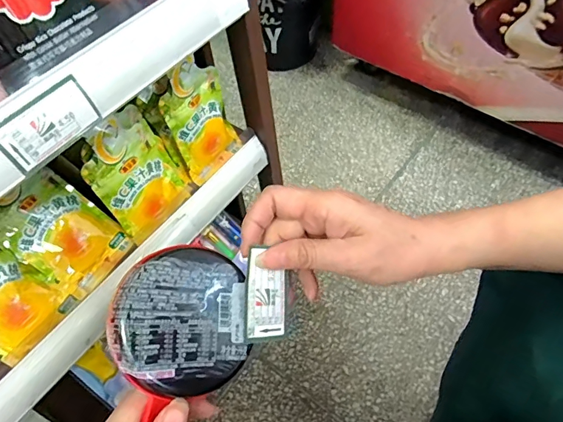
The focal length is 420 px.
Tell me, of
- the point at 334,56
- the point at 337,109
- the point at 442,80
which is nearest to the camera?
the point at 442,80

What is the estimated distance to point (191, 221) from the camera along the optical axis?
1.493 ft

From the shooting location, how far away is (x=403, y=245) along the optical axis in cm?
27.3

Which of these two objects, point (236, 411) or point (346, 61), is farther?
point (346, 61)

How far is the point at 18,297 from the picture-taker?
1.188 feet

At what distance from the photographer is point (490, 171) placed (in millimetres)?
929

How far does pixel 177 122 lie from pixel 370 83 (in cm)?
80.8

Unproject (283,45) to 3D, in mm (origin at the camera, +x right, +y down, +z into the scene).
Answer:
(5, -426, 1071)

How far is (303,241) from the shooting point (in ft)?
0.918

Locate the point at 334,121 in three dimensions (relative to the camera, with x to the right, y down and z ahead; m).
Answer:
(0.131, -0.219, 1.024)

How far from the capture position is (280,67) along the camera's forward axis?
3.686 ft

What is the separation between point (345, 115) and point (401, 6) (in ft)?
0.910

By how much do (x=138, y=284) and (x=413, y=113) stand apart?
942 mm

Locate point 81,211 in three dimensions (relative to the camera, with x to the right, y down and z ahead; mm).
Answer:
(-194, 1, 404)

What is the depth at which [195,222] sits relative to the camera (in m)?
0.458

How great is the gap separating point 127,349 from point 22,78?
0.175 metres

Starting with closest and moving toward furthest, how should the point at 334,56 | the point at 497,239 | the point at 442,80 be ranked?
the point at 497,239 < the point at 442,80 < the point at 334,56

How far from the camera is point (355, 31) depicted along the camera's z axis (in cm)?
93.5

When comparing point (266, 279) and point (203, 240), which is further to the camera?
point (203, 240)

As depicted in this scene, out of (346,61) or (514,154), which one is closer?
(514,154)

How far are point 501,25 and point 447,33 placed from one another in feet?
0.334

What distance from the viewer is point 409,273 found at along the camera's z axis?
27.6cm

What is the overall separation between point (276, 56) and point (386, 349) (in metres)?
0.772
